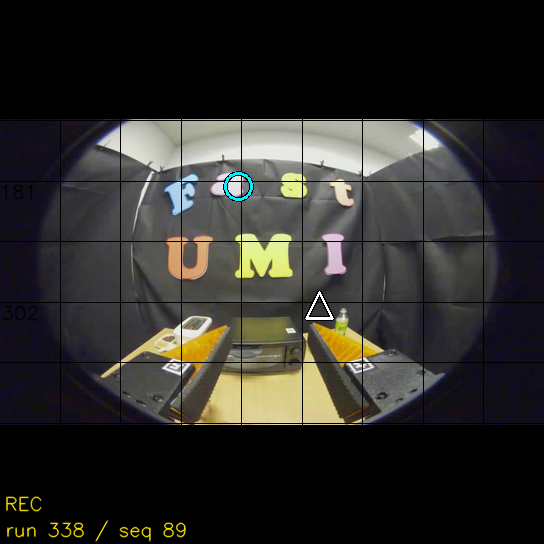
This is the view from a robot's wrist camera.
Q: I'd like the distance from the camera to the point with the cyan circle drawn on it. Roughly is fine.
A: 0.92 meters
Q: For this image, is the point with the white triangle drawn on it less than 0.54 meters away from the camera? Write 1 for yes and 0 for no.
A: 0
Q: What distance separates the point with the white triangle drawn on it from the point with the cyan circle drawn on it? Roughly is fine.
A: 1.06 meters
